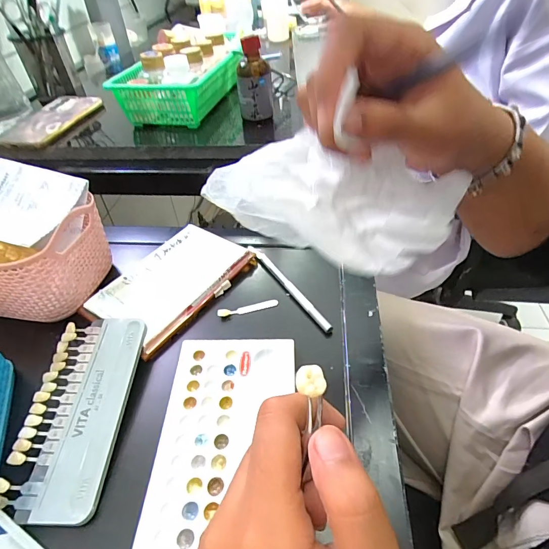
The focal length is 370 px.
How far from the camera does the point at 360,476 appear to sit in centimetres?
11.7

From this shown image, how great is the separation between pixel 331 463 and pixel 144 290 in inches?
10.60

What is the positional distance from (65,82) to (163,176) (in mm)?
384

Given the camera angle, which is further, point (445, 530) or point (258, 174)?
point (445, 530)

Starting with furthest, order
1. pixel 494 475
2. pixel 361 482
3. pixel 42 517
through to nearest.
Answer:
pixel 494 475 > pixel 42 517 > pixel 361 482

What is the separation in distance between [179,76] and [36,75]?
351 millimetres

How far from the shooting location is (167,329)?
320 millimetres

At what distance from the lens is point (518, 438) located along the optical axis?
1.099ft

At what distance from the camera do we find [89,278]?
0.35m

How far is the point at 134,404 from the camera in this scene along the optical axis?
0.28 meters

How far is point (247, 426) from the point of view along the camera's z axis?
0.25m

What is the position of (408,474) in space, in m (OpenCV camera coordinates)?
(0.156, 0.234, 0.429)

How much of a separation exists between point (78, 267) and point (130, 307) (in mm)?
60

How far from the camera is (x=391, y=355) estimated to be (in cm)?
40.1

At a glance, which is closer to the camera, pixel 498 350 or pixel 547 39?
pixel 498 350

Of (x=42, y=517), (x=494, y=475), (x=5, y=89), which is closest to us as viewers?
(x=42, y=517)

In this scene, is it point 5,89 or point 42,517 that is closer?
point 42,517

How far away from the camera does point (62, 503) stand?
0.23m

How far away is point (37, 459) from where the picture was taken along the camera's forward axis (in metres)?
0.25

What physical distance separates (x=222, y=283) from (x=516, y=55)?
46.1 cm

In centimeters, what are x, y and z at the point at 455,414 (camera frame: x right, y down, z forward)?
(18.1, 14.0, 36.8)

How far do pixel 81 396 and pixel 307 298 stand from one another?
0.20 meters

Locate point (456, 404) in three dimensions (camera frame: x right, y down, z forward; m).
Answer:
(0.182, 0.130, 0.368)
